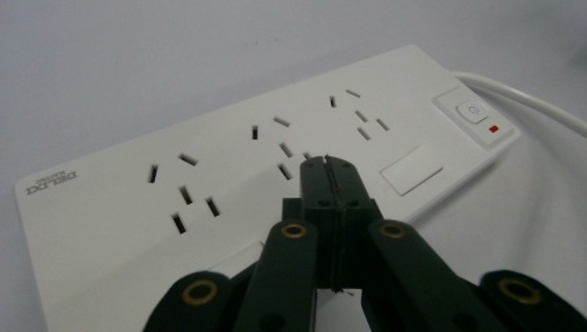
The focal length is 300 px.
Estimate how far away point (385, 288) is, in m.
0.064
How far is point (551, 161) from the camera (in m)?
0.185
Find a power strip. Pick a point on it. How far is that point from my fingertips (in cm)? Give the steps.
Where the fingertips would meet: at (319, 186), depth ≈ 11.4 cm
Power strip: at (150, 209), depth ≈ 10.5 cm
Forward = object depth − fingertip depth = 10.5 − 11.4 = -0.9 cm
Right of the fingertips ≈ -6.0 cm
Down from the fingertips ≈ 0.8 cm
Total distance = √(forward² + right² + down²) = √((-0.9)² + (-6.0)² + 0.8²) = 6.1 cm
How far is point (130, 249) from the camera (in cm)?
9.6
